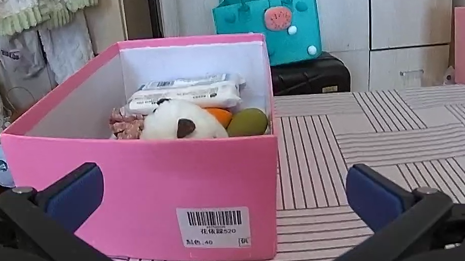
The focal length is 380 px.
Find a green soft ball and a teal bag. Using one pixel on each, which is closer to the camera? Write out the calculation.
Green soft ball: pixel (251, 121), depth ≈ 40.7 cm
Teal bag: pixel (279, 13), depth ≈ 98.9 cm
Depths: 40.7 < 98.9
Closer to the camera: green soft ball
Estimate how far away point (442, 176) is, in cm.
31.8
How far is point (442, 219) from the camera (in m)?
0.074
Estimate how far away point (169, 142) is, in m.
0.220
